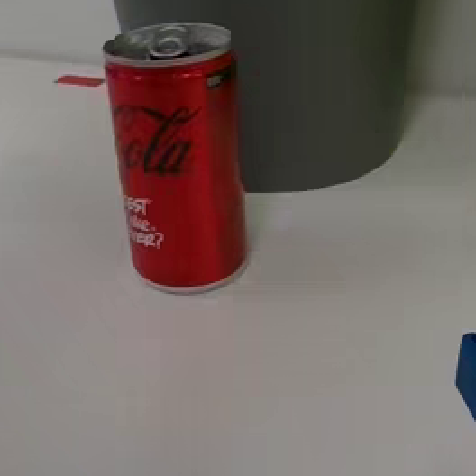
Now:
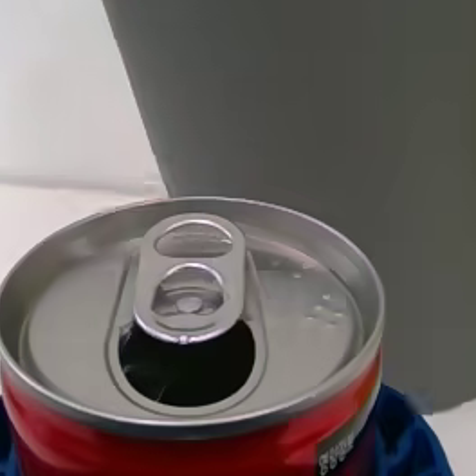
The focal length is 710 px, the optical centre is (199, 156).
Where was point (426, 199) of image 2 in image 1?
[312, 13]
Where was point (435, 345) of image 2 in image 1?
[312, 137]
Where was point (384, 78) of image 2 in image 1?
out of view
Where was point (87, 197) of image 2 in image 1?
[39, 65]
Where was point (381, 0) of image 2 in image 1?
out of view
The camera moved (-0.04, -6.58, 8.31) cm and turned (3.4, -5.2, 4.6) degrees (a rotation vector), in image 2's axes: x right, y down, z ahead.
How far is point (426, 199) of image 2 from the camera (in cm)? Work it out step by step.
In image 1: (312, 13)
Lens distortion: small
Corrected for the turn = (312, 13) rotated by (-3.4, 5.2, -4.6) degrees = (367, 43)
Parallax in y = 43 − 199 = -156 px
Pixels from centre = 43 − 156 = -113 px
Depth = (focal length × move down − pixels from centre × move ahead) ÷ parallax = (710 × (-6.58) − (-113) × 8.31) ÷ (-156) = (-4671.8 − (-939.03)) ÷ (-156) = -3732.77 ÷ (-156) = 23.9 cm
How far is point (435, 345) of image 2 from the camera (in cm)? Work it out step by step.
In image 1: (312, 137)
Lens distortion: small
Corrected for the turn = (312, 137) rotated by (-3.4, 5.2, -4.6) degrees = (379, 167)
Parallax in y = 167 − 345 = -178 px
Pixels from centre = 167 − 156 = 11 px
Depth = (focal length × move down − pixels from centre × move ahead) ÷ parallax = (710 × (-6.58) − 11 × 8.31) ÷ (-178) = (-4671.8 − 91.41) ÷ (-178) = -4763.21 ÷ (-178) = 26.8 cm
